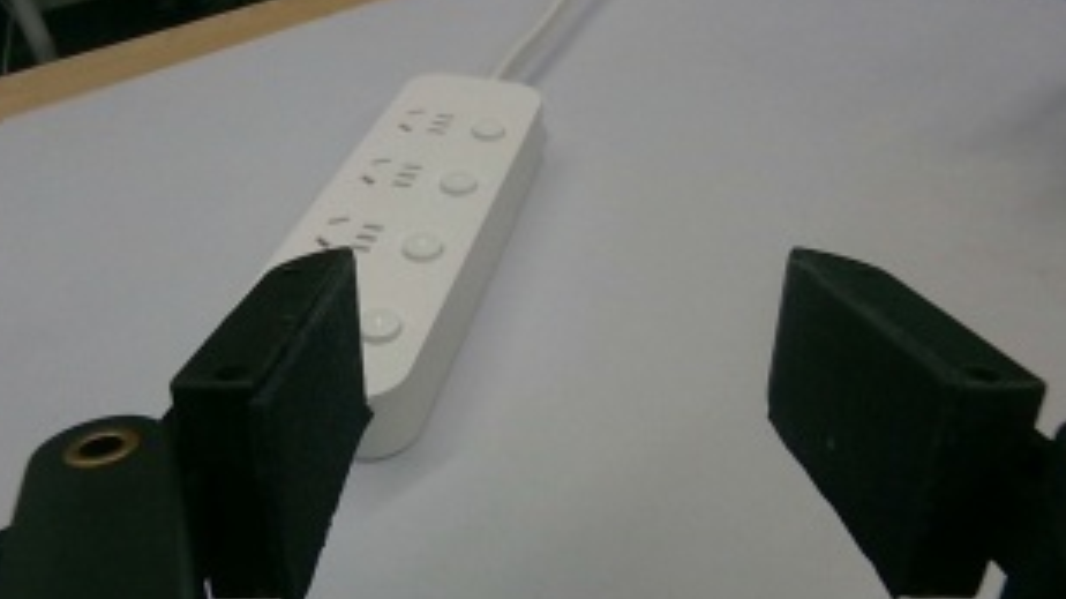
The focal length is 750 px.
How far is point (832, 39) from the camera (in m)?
0.47
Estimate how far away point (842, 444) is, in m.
0.09
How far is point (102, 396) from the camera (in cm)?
26.8
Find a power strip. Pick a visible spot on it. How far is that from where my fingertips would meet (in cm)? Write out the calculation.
Where the fingertips would meet: pixel (583, 349), depth ≈ 11.2 cm
Power strip: pixel (420, 199), depth ≈ 29.7 cm
Forward = object depth − fingertip depth = 29.7 − 11.2 = 18.5 cm
Right of the fingertips ≈ -4.8 cm
Down from the fingertips ≈ -5.6 cm
Distance = √(forward² + right² + down²) = √(18.5² + (-4.8)² + (-5.6)²) = 19.9 cm
